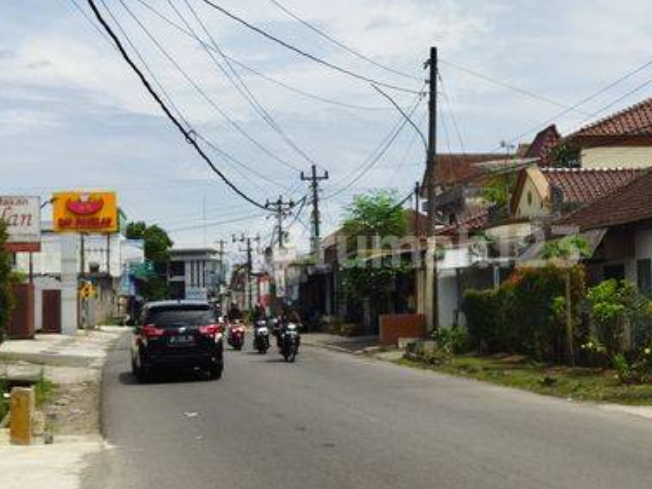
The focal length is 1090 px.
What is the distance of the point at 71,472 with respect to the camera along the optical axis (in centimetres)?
1088

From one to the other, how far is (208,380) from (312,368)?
4.12 meters

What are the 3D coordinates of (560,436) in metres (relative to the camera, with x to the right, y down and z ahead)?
(2.80, 2.29, 12.80)

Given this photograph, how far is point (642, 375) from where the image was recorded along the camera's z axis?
66.3 feet

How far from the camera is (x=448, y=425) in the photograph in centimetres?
1405

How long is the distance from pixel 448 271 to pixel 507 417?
26.8 meters

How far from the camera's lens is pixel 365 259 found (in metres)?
48.0

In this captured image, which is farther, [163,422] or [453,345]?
[453,345]

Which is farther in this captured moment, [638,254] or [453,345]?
[453,345]

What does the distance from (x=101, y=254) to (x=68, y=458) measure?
216 feet

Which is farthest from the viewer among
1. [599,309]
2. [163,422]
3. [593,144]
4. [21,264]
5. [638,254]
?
[21,264]

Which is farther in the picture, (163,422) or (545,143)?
(545,143)

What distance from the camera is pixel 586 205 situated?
31.6 meters

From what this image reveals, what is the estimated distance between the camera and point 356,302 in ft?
187

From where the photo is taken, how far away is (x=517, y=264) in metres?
32.0

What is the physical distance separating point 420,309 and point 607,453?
107ft

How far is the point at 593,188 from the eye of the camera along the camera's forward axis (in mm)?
37429

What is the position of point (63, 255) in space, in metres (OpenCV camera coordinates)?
(-15.13, 0.65, 64.48)

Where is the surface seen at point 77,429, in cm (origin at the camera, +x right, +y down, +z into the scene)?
(-348, 260, 1564)

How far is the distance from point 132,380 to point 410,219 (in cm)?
4210

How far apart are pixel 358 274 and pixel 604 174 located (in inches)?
534

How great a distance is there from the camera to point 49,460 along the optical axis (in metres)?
11.8

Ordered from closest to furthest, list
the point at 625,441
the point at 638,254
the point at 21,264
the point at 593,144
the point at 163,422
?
the point at 625,441, the point at 163,422, the point at 638,254, the point at 593,144, the point at 21,264
